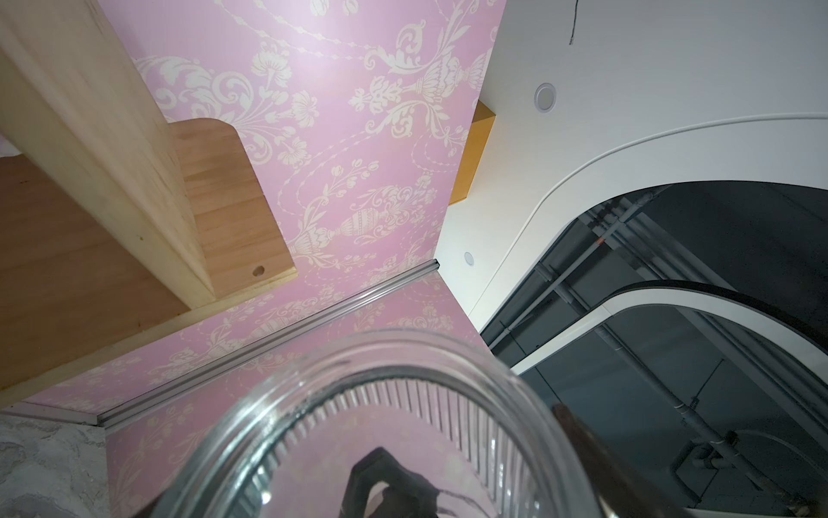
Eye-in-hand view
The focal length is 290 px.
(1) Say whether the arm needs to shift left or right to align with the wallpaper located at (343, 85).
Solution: Left
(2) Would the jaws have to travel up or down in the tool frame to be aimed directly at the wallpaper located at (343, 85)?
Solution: Up
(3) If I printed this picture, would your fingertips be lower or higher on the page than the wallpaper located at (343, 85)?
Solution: Lower
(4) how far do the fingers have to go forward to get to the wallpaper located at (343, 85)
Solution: 42.4 cm
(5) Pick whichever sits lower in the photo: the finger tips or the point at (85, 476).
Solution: The point at (85, 476)
